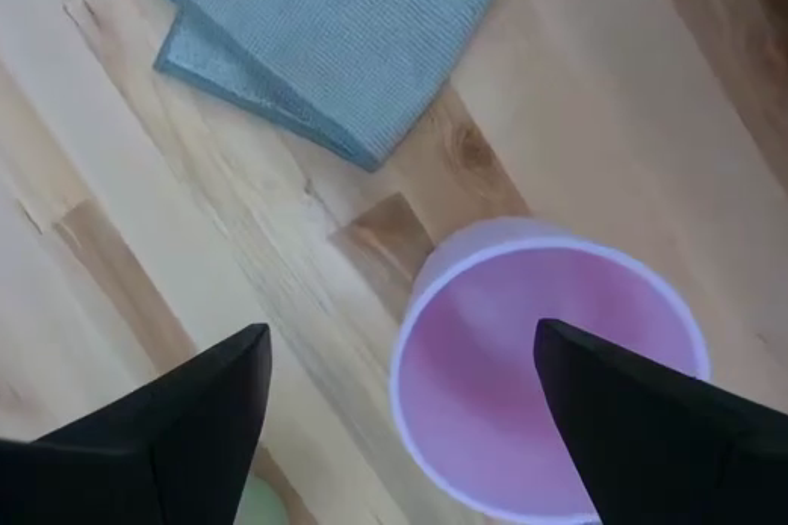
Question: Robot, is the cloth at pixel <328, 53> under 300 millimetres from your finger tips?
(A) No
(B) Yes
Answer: B

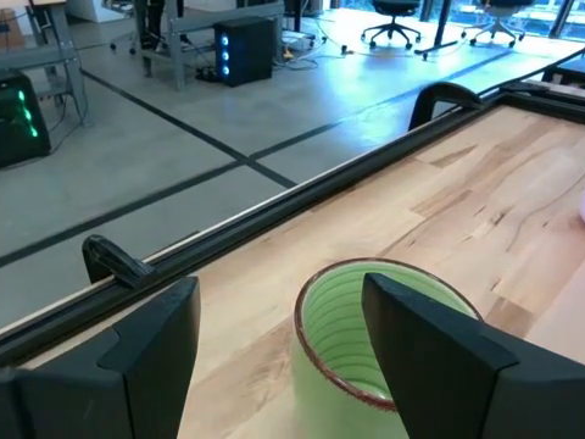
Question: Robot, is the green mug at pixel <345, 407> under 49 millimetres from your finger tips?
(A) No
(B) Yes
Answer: A

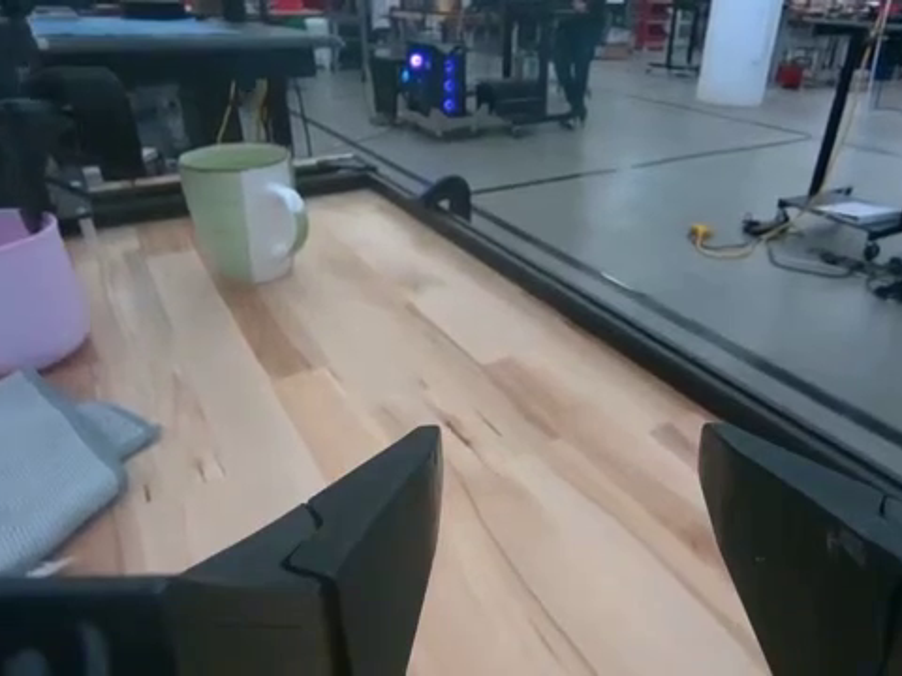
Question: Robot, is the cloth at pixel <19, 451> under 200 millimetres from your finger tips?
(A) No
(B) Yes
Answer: A

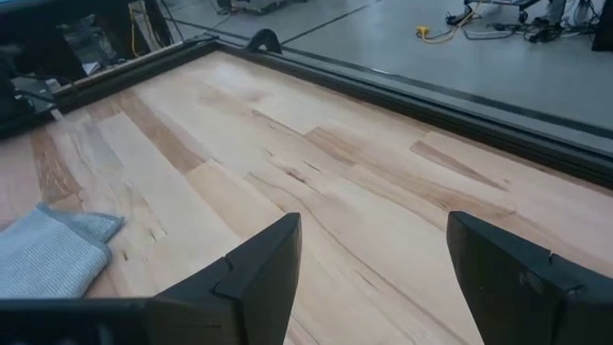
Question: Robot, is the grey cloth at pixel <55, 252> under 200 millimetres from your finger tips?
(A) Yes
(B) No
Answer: B

